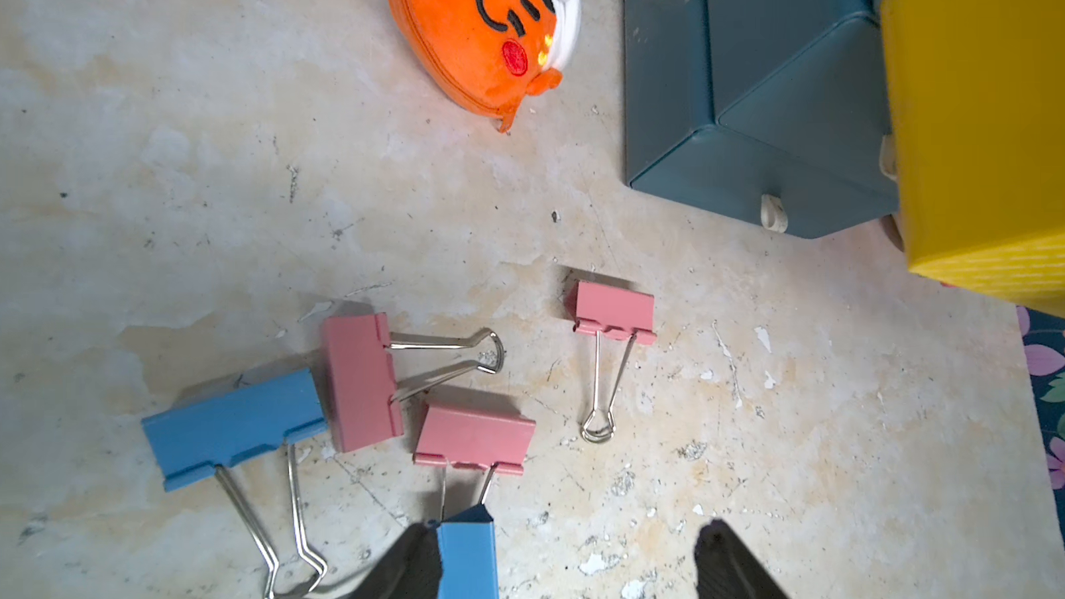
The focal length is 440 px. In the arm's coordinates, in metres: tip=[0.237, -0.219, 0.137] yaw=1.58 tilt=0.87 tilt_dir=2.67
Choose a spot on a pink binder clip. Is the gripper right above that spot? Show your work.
Pink binder clip: at (475, 438)
Spot straight below the gripper: (442, 481)
Error right in the picture: about 0.010 m
Error up in the picture: about 0.018 m
Picture right, in the arm's axes = (cos(yaw), sin(yaw)) = (cos(1.58), sin(1.58)) = (-0.009, 1.000)
Picture up, in the arm's axes = (-sin(yaw), cos(yaw)) = (-1.000, -0.009)
Move = error right * picture right + error up * picture up = 0.010 * (-0.009, 1.000) + 0.018 * (-1.000, -0.009) = (-0.018, 0.010) m
Target = tip + move = (0.237, -0.219) + (-0.018, 0.010) = (0.219, -0.209) m
Distance to move = sqrt((-0.018)^2 + 0.010^2) = 0.021 m
Lined up (within 0.02 m)? 0.021 >= 0.02, so no
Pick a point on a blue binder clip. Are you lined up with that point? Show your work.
Blue binder clip: at (468, 578)
Spot straight below the gripper: (442, 481)
Error right in the picture: about 0.011 m
Error up in the picture: about -0.034 m
Picture right, in the arm's axes = (cos(yaw), sin(yaw)) = (cos(1.58), sin(1.58)) = (-0.009, 1.000)
Picture up, in the arm's axes = (-sin(yaw), cos(yaw)) = (-1.000, -0.009)
Move = error right * picture right + error up * picture up = 0.011 * (-0.009, 1.000) + (-0.034) * (-1.000, -0.009) = (0.034, 0.011) m
Target = tip + move = (0.237, -0.219) + (0.034, 0.011) = (0.271, -0.208) m
Distance to move = sqrt(0.034^2 + 0.011^2) = 0.036 m
Lined up (within 0.02 m)? 0.036 >= 0.02, so no
